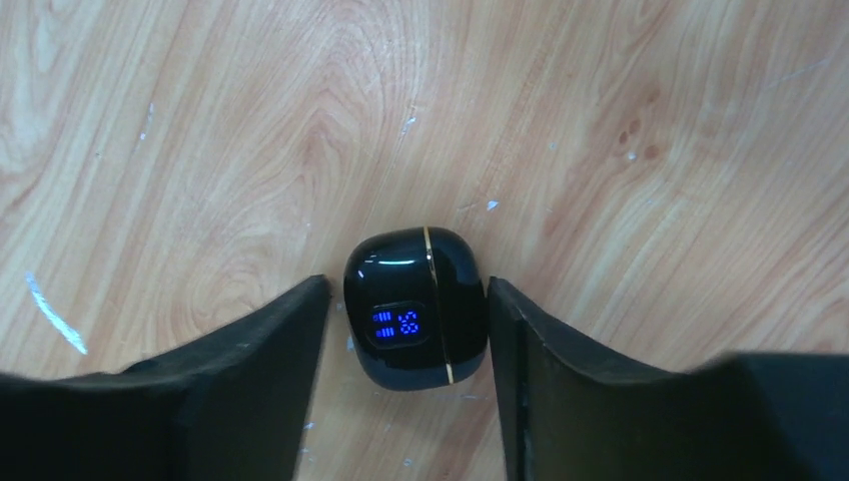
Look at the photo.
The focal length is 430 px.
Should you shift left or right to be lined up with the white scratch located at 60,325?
Left.
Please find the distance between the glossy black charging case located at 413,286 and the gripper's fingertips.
1.8 centimetres.
